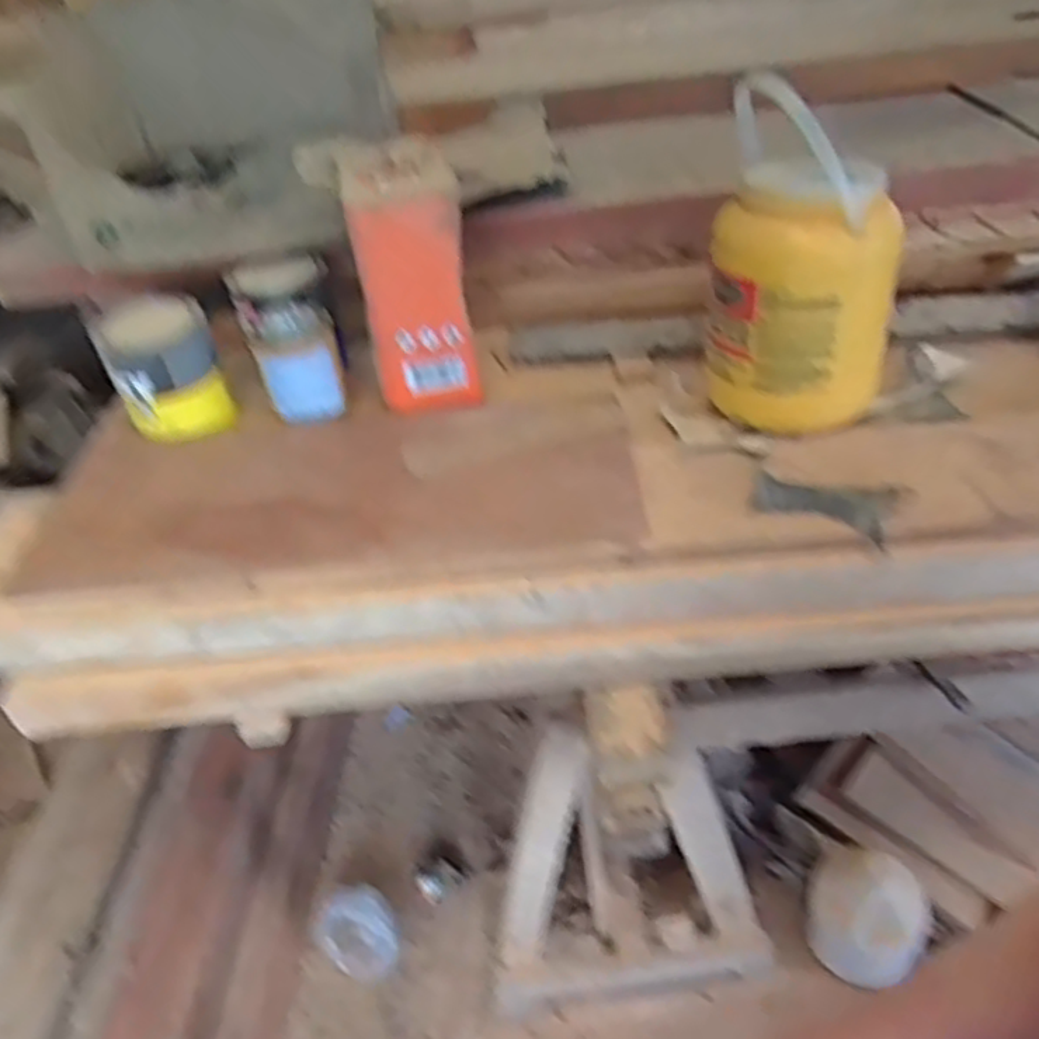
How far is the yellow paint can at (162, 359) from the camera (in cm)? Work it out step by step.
Edge pixels: (139, 295), (189, 440)
Physical size ≈ 15.9 cm
Apparent size = √((189 - 139)² + (440 - 295)²) = 153 px
Focal length ≈ 820 px
Distance from the camera = focal length × physical size / apparent size = 820 × 15.9 / 153 = 85.2 cm
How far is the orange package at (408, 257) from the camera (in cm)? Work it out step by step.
Edge pixels: (392, 140), (425, 409)
Physical size ≈ 27.3 cm
Apparent size = √((425 - 392)² + (409 - 140)²) = 271 px
Distance from the camera = focal length × physical size / apparent size = 820 × 27.3 / 271 = 82.6 cm
